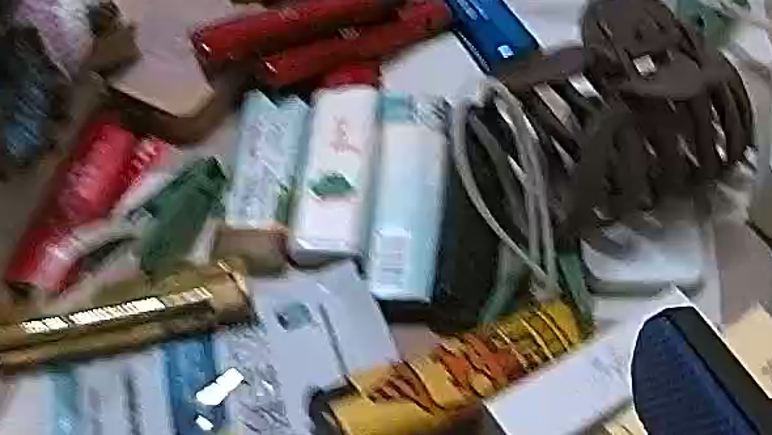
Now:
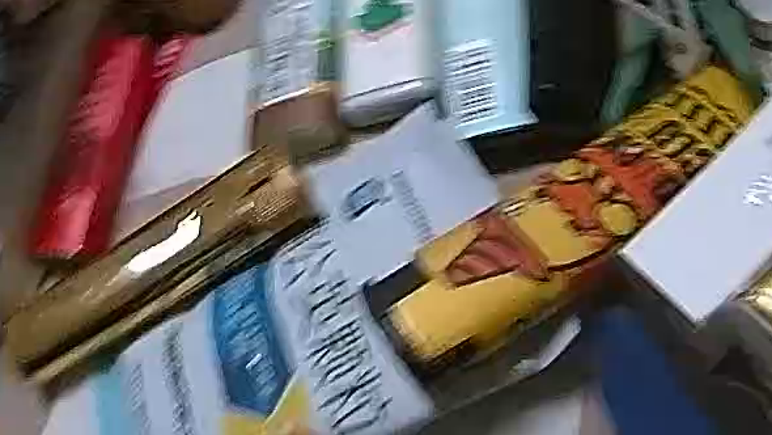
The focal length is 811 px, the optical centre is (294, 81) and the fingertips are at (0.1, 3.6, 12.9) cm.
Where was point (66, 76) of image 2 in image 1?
[67, 144]
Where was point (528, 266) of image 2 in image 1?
[422, 401]
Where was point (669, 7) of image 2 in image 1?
[539, 254]
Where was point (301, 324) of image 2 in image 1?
[238, 391]
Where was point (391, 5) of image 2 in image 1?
[341, 182]
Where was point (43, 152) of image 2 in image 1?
[37, 200]
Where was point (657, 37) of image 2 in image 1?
[527, 273]
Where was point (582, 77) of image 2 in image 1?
[471, 288]
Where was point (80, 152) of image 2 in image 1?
[67, 210]
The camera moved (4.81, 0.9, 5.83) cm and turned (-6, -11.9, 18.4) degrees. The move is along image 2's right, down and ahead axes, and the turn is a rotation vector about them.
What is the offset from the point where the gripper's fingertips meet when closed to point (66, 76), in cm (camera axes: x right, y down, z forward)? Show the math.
In image 1: (67, 144)
Lens distortion: small
Corrected for the turn = (67, 144) rotated by (6, 11.9, -18.4) degrees = (256, 99)
Shift in x = 256 − 66 = 190 px
Pixels from centre = 256 − 294 = -38 px
Depth = (focal length × move right − pixels from centre × move ahead) ÷ shift = (811 × 4.81 − (-38) × 5.83) ÷ 190 = (3900.91 − (-221.54)) ÷ 190 = 4122.45 ÷ 190 = 21.7 cm
Right of the camera ≈ -6.3 cm
Down from the camera ≈ -0.1 cm
From the fingertips = (right, down, depth) − fingertips = (-6.3, -0.1, 21.7) − (0.1, 3.6, 12.9) = (-6.4, -3.7, 8.8) cm
Is that point where the fingertips would close? no
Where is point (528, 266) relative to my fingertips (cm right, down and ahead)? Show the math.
In image 1: (422, 401)
Lens distortion: large, but it has little effect on this depth
Corrected for the turn = (422, 401) rotated by (6, 11.9, -18.4) degrees = (680, 240)
Shift in x = 680 − 528 = 152 px
Pixels from centre = 680 − 294 = 386 px
Depth = (focal length × move right − pixels from centre × move ahead) ÷ shift = (811 × 4.81 − 386 × 5.83) ÷ 152 = (3900.91 − 2250.38) ÷ 152 = 1650.53 ÷ 152 = 10.9 cm
Right of the camera ≈ 3.3 cm
Down from the camera ≈ 2.6 cm
From the fingertips = (right, down, depth) − fingertips = (3.3, 2.6, 10.9) − (0.1, 3.6, 12.9) = (3.2, -1.0, -2.0) cm
Is that point where the fingertips would close? maybe
